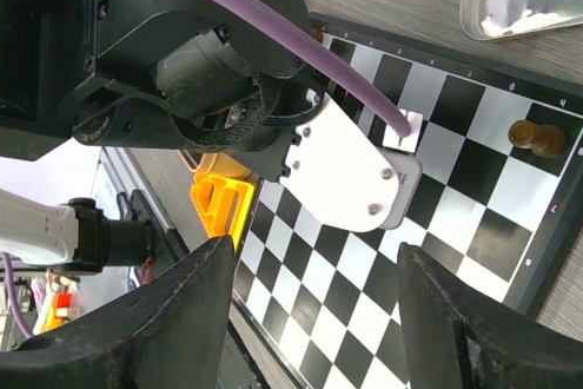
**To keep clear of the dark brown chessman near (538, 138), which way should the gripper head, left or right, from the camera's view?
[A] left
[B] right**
A

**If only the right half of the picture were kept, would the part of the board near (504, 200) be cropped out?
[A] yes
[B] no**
B

